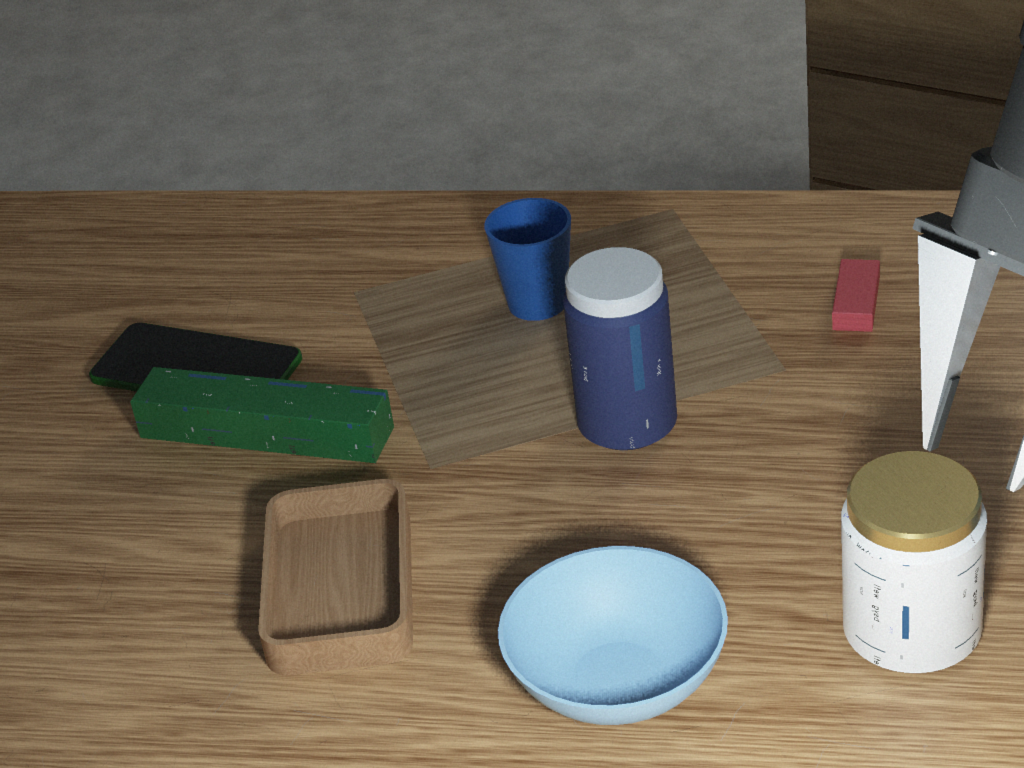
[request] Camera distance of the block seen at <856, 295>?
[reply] About 1.58 m.
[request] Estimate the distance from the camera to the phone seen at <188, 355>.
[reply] About 1.63 m.
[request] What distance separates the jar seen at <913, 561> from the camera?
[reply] About 1.23 m.
